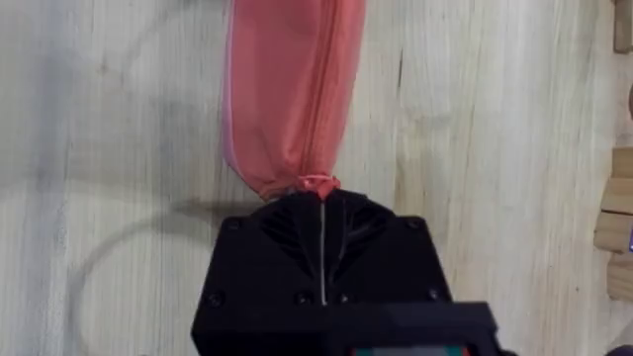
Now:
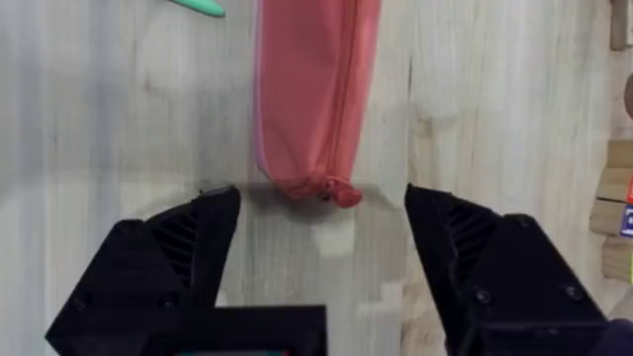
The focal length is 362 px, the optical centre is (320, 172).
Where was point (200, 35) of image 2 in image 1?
[167, 14]
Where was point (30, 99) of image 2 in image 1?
out of view
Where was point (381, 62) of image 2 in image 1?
[368, 54]
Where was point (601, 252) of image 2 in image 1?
[607, 270]
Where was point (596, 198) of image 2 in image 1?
[601, 210]
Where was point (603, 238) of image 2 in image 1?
[609, 255]
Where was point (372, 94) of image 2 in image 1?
[358, 88]
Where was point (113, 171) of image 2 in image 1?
[59, 163]
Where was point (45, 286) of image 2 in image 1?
out of view
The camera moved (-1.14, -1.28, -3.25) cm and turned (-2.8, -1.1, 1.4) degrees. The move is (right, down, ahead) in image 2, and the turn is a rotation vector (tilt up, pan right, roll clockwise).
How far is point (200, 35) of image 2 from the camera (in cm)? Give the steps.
Same point in image 1: (167, 14)
Lens distortion: small
Without the rotation = (167, 14) rotated by (2.8, 1.1, -1.4) degrees = (168, -2)
Shift in y = -2 - 35 = -37 px
Pixels from centre = -2 - 172 = -174 px
Depth = (focal length * move down - pixels from centre * move ahead) / shift = (362 * (-1.28) - (-174) * (-3.25)) / (-37) = (-463.36 - 565.5) / (-37) = -1028.86 / (-37) = 27.8 cm
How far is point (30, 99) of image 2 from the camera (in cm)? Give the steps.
Same point in image 1: out of view, so can't triangulate
Estimated depth: about 26.0 cm
